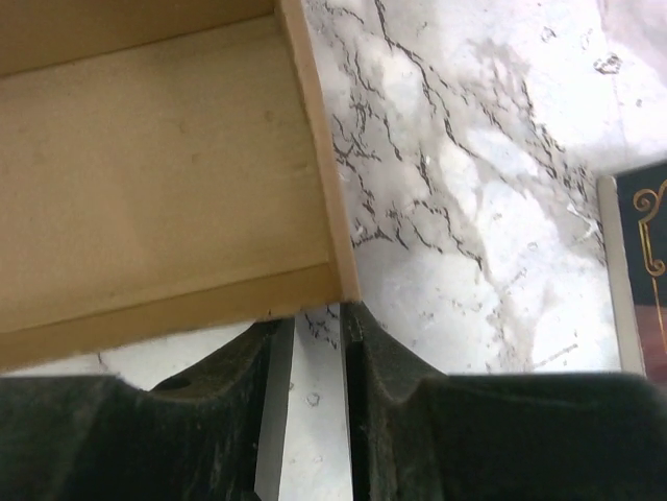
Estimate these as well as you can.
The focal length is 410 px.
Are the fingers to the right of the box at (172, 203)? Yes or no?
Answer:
Yes.
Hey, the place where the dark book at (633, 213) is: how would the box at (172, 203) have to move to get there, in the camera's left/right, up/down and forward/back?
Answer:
Right 0.165 meters / down 0.004 meters / back 0.003 meters.
